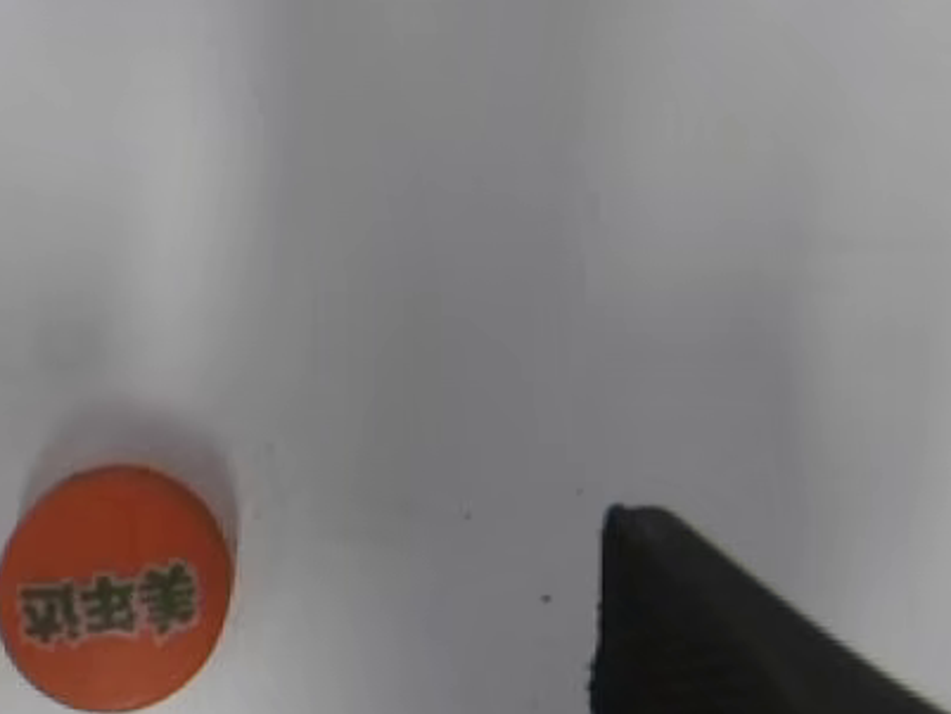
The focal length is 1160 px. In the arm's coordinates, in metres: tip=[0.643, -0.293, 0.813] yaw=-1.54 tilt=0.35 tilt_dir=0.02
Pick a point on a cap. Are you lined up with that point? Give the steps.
Cap: at (115, 587)
Where the gripper would land: (290, 541)
Offset right in the image ≈ -0.021 m
Offset up in the image ≈ -0.001 m
Image right, in the arm's axes = (cos(yaw), sin(yaw)) = (cos(-1.54), sin(-1.54)) = (0.031, -1.000)
Image up, in the arm's axes = (-sin(yaw), cos(yaw)) = (1.000, 0.031)
Move = offset right × image right + offset up × image up = -0.021 × (0.031, -1.000) + (-0.001) × (1.000, 0.031) = (-0.002, 0.021) m
New position = tip + move = (0.643, -0.293) + (-0.002, 0.021) = (0.641, -0.272) m
Distance to move = √((-0.002)² + 0.021²) = 0.021 m
Lined up (within 0.02 m)? 0.021 ≥ 0.02, so no
